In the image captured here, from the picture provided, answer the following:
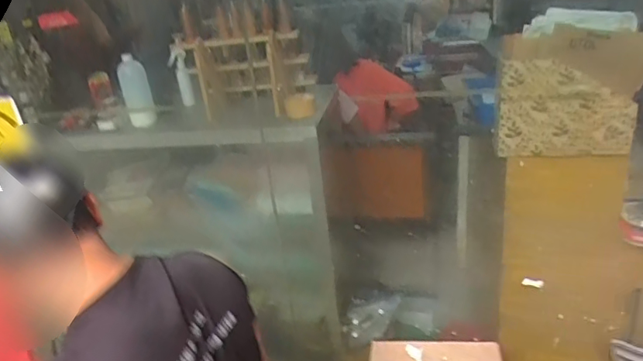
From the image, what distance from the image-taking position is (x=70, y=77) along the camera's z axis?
1.499 meters

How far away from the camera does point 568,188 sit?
122.2cm

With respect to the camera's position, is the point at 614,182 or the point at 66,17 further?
the point at 66,17

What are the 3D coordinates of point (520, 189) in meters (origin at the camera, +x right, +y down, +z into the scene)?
(0.485, 0.022, 1.263)

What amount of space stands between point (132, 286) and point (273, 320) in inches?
44.86

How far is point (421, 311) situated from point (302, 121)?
112.7cm

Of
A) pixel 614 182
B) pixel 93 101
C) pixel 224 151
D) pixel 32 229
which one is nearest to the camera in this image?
pixel 32 229

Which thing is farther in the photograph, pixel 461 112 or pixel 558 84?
pixel 461 112

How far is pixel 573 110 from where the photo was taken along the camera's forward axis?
1.104 meters

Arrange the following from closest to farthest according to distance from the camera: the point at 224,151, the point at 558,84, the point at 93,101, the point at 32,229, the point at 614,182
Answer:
the point at 32,229, the point at 558,84, the point at 614,182, the point at 224,151, the point at 93,101

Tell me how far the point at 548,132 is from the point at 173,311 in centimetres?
88.9

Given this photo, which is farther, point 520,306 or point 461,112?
point 461,112

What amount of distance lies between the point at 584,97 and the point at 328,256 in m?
0.836

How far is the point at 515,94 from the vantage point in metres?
1.117

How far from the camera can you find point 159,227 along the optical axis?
1.656 m

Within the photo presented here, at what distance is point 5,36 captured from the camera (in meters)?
1.401

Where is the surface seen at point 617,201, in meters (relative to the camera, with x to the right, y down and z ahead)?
(0.696, 0.050, 1.225)

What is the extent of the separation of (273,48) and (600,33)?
72.6cm

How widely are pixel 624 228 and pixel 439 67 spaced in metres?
1.105

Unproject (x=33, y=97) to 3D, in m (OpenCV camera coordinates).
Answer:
(-0.830, -0.238, 1.500)

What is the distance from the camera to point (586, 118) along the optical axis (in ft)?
3.625

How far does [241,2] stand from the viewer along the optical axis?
4.362 feet

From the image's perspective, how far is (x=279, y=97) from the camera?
1336mm
